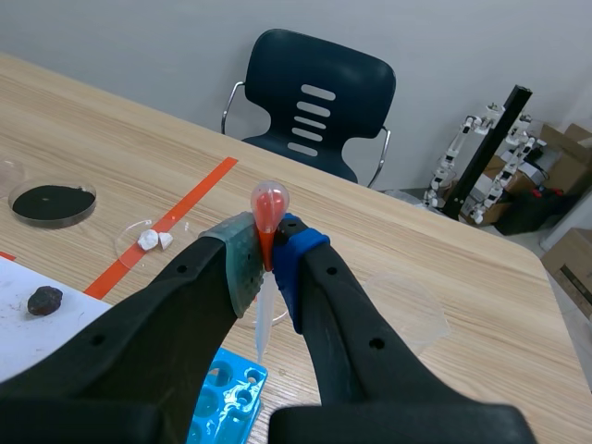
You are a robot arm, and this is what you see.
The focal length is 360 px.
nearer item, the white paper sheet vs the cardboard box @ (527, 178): the white paper sheet
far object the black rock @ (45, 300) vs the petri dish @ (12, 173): the petri dish
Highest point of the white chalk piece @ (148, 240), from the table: 15 millimetres
